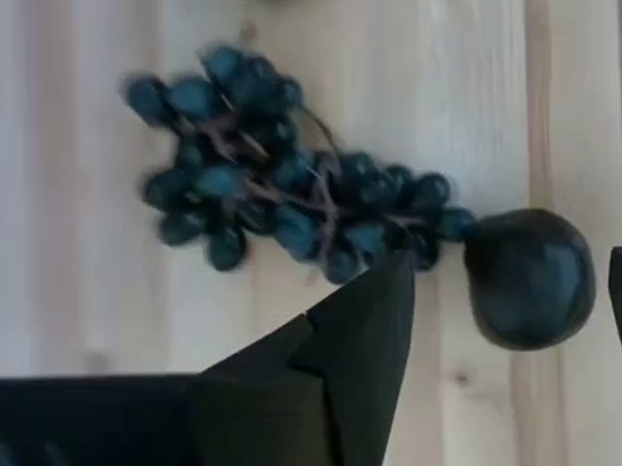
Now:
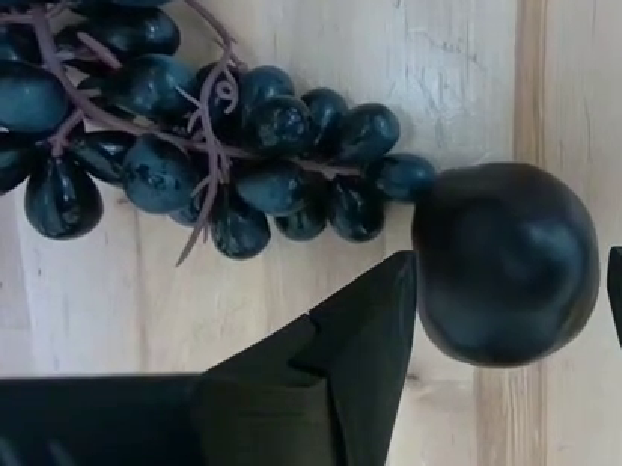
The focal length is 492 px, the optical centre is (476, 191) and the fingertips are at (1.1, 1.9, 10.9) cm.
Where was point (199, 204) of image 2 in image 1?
[316, 247]
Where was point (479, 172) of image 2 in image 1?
[507, 215]
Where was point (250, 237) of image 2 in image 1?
[348, 270]
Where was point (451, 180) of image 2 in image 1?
[487, 222]
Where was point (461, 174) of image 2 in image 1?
[494, 217]
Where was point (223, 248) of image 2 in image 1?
[330, 278]
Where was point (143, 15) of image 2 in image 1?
[277, 121]
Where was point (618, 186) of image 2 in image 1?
[607, 224]
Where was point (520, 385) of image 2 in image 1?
[544, 383]
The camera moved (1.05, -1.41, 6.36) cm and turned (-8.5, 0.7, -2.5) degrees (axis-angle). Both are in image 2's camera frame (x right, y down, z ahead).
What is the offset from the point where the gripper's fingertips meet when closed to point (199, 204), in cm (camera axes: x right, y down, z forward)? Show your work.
Match in image 1: (316, 247)
Lens distortion: small
With the camera's turn undone = (316, 247) rotated by (8.5, -0.7, 2.5) degrees = (309, 167)
Disparity in x = 309 - 199 = 110 px
Pixels from centre = 309 - 476 = -167 px
Depth = (focal length * move right - pixels from centre * move ahead) / disparity = (492 * 1.05 - (-167) * 6.36) / 110 = (516.6 - (-1062.12)) / 110 = 1578.72 / 110 = 14.4 cm
Right of the camera = (x - centre x) * depth / focal length = (199 - 476) * 14.4 / 492 = -8.1 cm
Down from the camera = (y - centre y) * depth / focal length = (204 - 191) * 14.4 / 492 = 0.4 cm
Offset = (right, down, depth) - fingertips = (-8.1, 0.4, 14.4) - (1.1, 1.9, 10.9) = (-9.2, -1.5, 3.5) cm
Is that point where the fingertips would close? no
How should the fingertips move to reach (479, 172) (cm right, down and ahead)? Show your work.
Match in image 1: (507, 215)
Lens distortion: small
With the camera's turn undone = (507, 215) rotated by (8.5, -0.7, 2.5) degrees = (502, 143)
Disparity in y = 143 - 172 = -29 px
Pixels from centre = 143 - 191 = -48 px
Depth = (focal length * move down - pixels from centre * move ahead) / disparity = (492 * (-1.41) - (-48) * 6.36) / (-29) = (-693.72 - (-305.28)) / (-29) = -388.44 / (-29) = 13.4 cm
Right of the camera = (x - centre x) * depth / focal length = (479 - 476) * 13.4 / 492 = 0.1 cm
Down from the camera = (y - centre y) * depth / focal length = (172 - 191) * 13.4 / 492 = -0.5 cm
Offset = (right, down, depth) - fingertips = (0.1, -0.5, 13.4) - (1.1, 1.9, 10.9) = (-1.0, -2.4, 2.5) cm
Is that point where the fingertips would close? no
